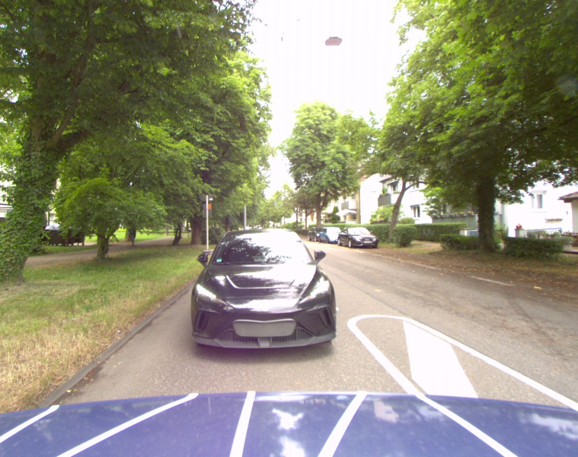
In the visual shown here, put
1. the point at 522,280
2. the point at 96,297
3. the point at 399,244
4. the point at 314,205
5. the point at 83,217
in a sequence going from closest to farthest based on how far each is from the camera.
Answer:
the point at 96,297
the point at 83,217
the point at 522,280
the point at 399,244
the point at 314,205

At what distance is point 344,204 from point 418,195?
940 inches

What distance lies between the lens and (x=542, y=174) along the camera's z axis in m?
15.7

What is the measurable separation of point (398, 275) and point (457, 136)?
187 inches

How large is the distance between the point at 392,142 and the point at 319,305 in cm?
1241

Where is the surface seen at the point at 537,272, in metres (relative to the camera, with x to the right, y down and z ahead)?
(7.90, 1.40, 11.61)

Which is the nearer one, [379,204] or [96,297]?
[96,297]

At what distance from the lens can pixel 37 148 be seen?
18.2 ft

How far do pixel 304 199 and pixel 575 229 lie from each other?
3296 cm

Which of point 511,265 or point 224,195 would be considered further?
point 224,195

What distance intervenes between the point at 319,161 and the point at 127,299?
112 ft

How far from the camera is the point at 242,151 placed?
1740cm

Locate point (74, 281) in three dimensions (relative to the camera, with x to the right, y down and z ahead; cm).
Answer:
(-561, 138, 793)

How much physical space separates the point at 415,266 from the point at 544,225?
15640 mm

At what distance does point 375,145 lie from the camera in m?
14.7

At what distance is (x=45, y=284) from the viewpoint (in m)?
7.67

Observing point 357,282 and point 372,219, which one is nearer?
point 357,282

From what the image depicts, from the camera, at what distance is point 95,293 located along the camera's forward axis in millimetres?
6707

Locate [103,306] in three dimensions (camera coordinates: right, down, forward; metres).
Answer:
(-3.48, 1.46, 5.76)

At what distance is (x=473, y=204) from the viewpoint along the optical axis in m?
16.0

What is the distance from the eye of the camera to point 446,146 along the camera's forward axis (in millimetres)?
11254

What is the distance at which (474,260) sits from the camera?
14.4 m

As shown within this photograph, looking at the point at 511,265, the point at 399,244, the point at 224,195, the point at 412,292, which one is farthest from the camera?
the point at 399,244
